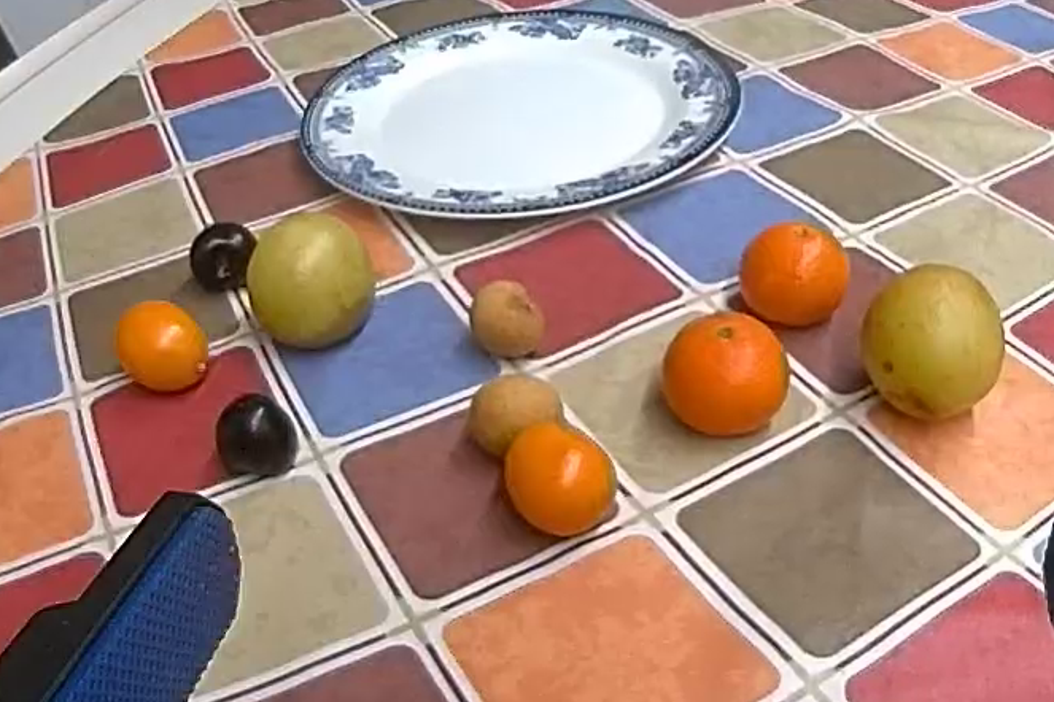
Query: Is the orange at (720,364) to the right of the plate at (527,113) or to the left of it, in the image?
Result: right
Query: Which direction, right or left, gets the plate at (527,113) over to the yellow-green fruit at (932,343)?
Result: right
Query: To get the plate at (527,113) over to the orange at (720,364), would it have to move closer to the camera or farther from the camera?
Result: closer
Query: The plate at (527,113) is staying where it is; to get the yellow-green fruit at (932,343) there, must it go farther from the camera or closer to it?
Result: farther
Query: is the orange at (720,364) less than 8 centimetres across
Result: yes
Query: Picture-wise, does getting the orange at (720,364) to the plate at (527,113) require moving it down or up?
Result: up
